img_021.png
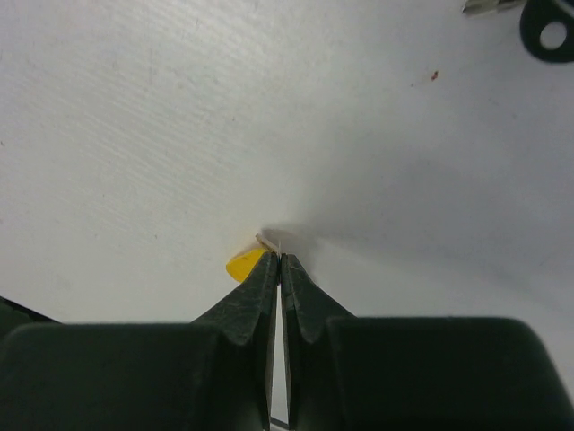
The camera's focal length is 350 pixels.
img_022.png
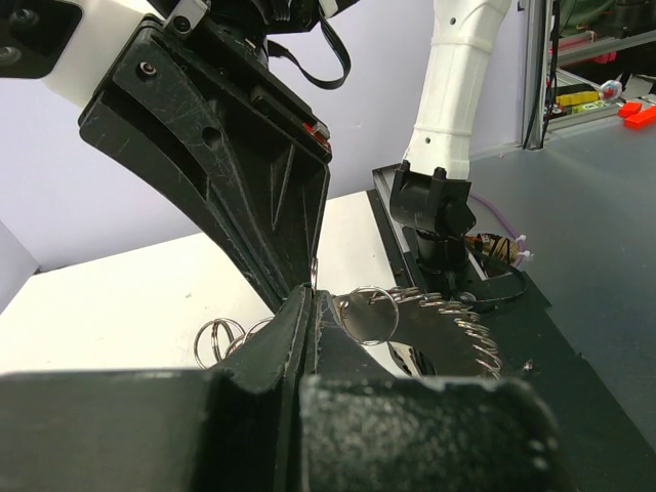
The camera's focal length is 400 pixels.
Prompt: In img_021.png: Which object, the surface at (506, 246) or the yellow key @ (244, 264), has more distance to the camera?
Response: The yellow key @ (244, 264).

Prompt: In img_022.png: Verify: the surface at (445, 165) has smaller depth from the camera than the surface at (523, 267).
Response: Yes.

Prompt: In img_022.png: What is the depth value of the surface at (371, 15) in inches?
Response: Approximately 24.8 inches.

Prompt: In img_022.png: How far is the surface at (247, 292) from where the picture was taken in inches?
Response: Approximately 24.0 inches.

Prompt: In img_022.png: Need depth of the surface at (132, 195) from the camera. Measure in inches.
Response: Approximately 30.8 inches.

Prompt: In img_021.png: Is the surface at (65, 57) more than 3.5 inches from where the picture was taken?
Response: Yes.

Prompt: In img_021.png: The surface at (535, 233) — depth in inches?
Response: Approximately 5.6 inches.

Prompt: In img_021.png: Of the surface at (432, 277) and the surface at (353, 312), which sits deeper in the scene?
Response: The surface at (353, 312).

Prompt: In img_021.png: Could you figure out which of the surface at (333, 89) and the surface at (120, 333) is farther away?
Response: The surface at (333, 89).

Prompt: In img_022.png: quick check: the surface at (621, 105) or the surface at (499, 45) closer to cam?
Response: The surface at (499, 45).

